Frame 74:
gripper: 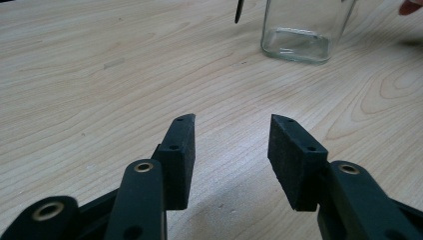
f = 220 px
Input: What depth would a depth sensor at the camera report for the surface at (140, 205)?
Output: 55 mm
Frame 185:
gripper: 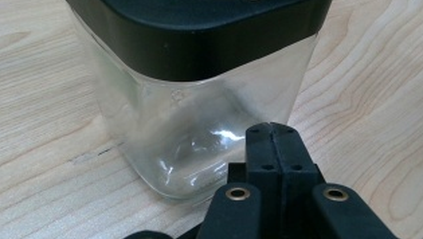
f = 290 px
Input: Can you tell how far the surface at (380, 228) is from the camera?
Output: 57 mm
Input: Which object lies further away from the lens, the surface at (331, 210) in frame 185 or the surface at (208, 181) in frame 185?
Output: the surface at (208, 181) in frame 185
